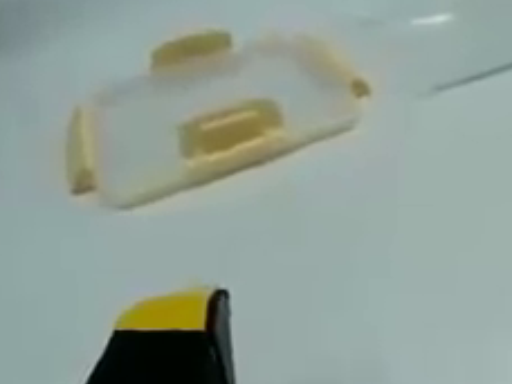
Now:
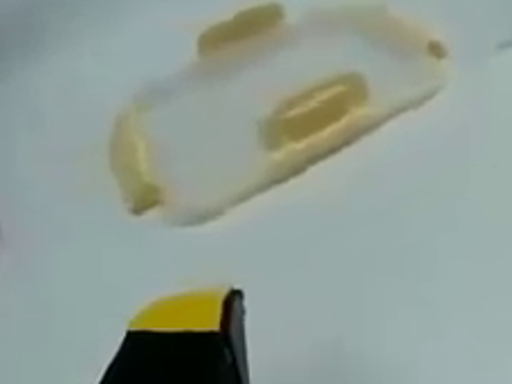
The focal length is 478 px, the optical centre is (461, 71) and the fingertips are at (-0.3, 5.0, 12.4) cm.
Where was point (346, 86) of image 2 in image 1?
[259, 112]
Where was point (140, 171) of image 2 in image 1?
[84, 158]
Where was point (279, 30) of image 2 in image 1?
[224, 54]
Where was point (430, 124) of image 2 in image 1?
[344, 153]
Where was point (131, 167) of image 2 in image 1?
[78, 153]
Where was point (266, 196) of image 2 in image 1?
[184, 195]
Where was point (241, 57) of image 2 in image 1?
[186, 73]
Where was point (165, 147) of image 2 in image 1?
[110, 141]
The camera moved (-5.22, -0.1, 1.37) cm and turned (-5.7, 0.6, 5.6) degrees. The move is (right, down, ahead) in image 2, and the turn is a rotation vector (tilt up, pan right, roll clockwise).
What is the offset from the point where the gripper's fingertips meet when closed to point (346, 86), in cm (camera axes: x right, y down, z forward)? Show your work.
Match in image 1: (259, 112)
Lens distortion: too large to triangulate
Depth ≈ 22.9 cm
Right of the camera = (x - centre x) * depth / focal length = (346 - 461) * 22.9 / 478 = -5.5 cm
Down from the camera = (y - centre y) * depth / focal length = (86 - 71) * 22.9 / 478 = 0.7 cm
From the fingertips = (right, down, depth) - fingertips = (-5.5, 0.7, 22.9) - (-0.3, 5.0, 12.4) = (-5.2, -4.3, 10.5) cm
Between the fingers? no
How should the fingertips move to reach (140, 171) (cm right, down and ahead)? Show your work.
Match in image 1: (84, 158)
Lens distortion: too large to triangulate
Depth ≈ 19.6 cm
Right of the camera ≈ -16.0 cm
Down from the camera ≈ 5.0 cm
From the fingertips = (right, down, depth) - fingertips = (-16.0, 5.0, 19.6) - (-0.3, 5.0, 12.4) = (-15.7, 0.0, 7.2) cm
Between the fingers? no
